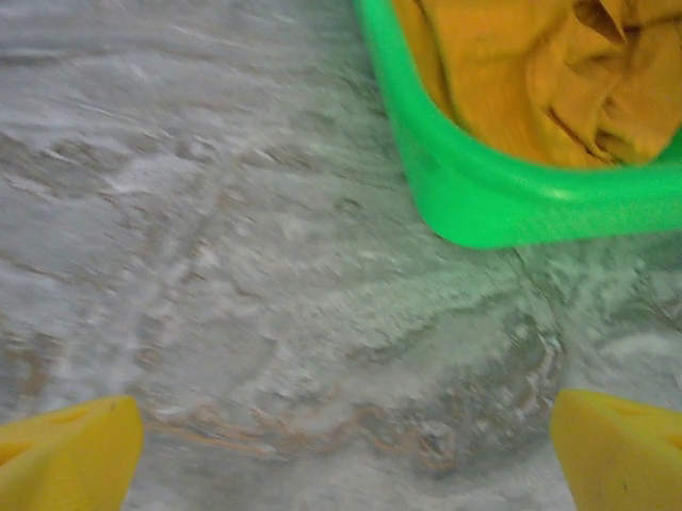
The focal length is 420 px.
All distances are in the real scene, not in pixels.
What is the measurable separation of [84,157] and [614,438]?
11.46 inches

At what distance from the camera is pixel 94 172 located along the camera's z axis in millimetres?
249

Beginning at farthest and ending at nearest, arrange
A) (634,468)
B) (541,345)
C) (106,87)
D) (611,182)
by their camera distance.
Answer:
(106,87) > (541,345) > (611,182) > (634,468)

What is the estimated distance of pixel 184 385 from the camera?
190mm

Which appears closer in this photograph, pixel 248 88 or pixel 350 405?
pixel 350 405

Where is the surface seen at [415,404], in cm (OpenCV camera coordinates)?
(3.4, 6.9, 19.5)

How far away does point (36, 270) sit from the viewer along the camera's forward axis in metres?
0.213

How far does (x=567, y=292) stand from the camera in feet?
0.767

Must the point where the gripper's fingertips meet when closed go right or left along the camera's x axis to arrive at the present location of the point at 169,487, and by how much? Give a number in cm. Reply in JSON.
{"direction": "left", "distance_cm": 7.2}

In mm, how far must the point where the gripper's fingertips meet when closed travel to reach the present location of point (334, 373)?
108

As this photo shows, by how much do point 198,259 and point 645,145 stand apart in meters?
0.267

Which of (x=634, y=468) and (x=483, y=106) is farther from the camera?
(x=483, y=106)

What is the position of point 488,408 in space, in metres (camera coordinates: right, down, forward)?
(0.069, 0.072, 0.196)

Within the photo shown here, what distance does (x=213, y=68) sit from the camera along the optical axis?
308 millimetres

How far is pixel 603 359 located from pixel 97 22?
1.385ft

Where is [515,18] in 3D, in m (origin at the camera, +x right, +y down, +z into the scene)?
(0.103, -0.142, 0.247)

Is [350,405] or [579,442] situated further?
[350,405]

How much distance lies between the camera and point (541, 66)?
10.15 inches

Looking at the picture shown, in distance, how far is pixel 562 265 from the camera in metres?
0.243

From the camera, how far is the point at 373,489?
0.175 m

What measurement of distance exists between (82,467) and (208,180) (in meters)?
0.200

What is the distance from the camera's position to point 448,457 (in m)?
0.184

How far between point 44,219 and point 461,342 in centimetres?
23.6

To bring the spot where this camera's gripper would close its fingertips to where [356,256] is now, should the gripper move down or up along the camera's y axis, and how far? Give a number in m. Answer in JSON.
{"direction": "up", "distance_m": 0.035}

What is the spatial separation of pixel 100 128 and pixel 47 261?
3.95 inches

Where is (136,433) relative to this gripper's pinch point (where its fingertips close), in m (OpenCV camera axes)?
(-0.047, 0.005, 0.000)

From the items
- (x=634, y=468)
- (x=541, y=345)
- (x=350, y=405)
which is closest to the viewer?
(x=634, y=468)
